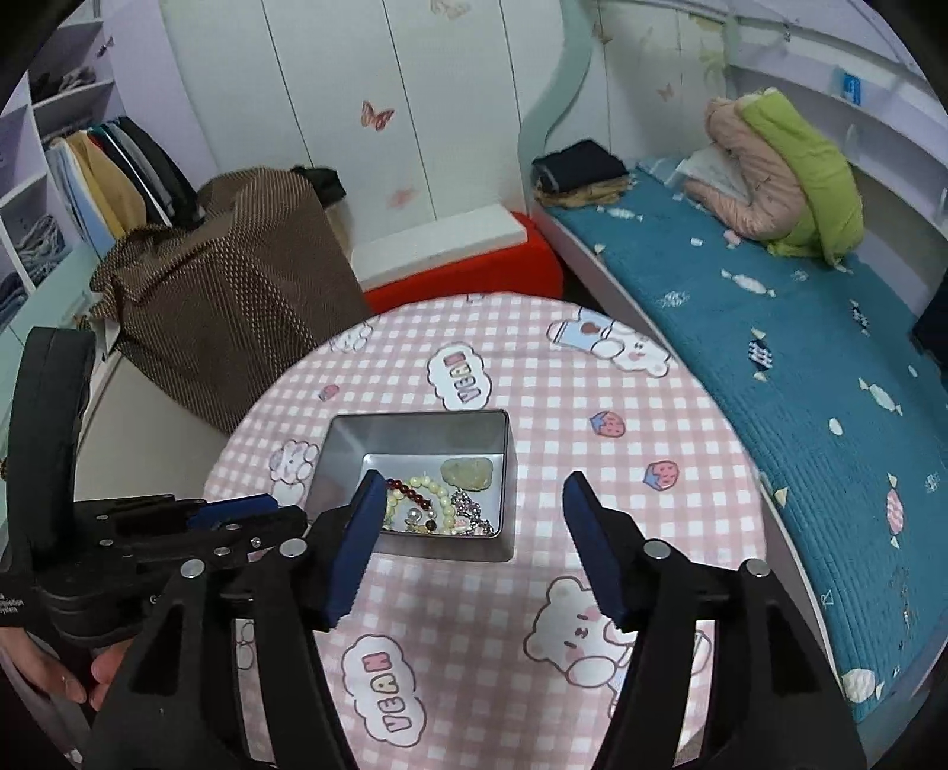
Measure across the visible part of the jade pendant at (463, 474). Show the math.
True size ≈ 4.2 cm
Edges: (442, 474), (492, 474)
Size in the image = 492 − 442 = 50 px
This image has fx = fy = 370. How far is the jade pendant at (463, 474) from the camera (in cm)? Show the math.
Distance = focal length × true size ÷ size in the image = 370 × 4.2 ÷ 50 = 31.1 cm
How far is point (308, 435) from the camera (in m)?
0.363
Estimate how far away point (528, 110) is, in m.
1.082
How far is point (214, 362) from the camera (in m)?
0.721
